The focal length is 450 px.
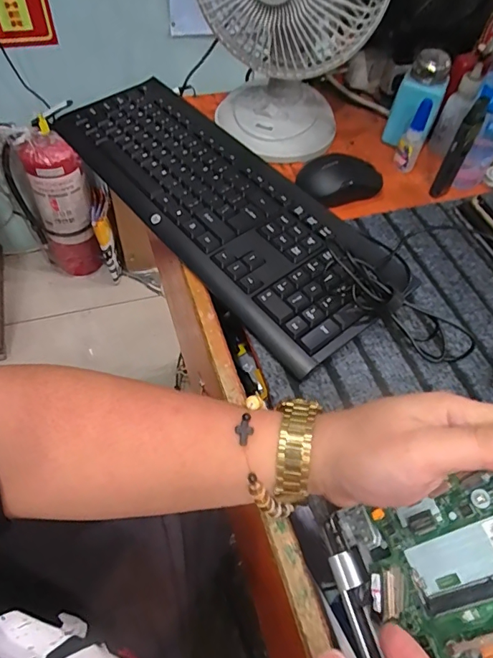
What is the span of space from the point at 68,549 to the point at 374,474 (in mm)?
327

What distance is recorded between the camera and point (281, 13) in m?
0.418

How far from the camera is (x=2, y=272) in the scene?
1.421 meters

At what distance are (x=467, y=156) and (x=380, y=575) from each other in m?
0.431

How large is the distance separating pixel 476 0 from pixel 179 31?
0.737 metres

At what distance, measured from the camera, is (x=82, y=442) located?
283mm

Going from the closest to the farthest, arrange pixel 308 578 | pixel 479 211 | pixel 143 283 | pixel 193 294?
1. pixel 308 578
2. pixel 193 294
3. pixel 479 211
4. pixel 143 283

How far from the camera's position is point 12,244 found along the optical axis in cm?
145.0

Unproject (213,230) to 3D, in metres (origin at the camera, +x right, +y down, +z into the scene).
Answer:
(-0.033, -0.096, 0.442)

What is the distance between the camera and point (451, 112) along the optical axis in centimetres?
52.6

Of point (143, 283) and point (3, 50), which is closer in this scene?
point (3, 50)

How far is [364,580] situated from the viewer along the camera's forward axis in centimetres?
27.7

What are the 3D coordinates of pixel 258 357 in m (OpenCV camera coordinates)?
(0.010, 0.024, 0.388)

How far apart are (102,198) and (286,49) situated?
3.096ft

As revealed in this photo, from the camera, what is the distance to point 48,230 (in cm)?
126.8

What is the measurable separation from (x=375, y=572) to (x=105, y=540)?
29.8 centimetres

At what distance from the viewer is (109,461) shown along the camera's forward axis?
283 mm

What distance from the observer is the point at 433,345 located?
39.6 centimetres

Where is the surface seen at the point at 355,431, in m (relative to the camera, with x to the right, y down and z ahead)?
(0.064, 0.060, 0.268)

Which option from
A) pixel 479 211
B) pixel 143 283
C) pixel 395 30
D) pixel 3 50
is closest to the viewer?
pixel 479 211

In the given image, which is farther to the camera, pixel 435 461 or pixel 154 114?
pixel 154 114

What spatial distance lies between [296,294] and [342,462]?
0.174 m

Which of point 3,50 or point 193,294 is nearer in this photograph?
point 193,294
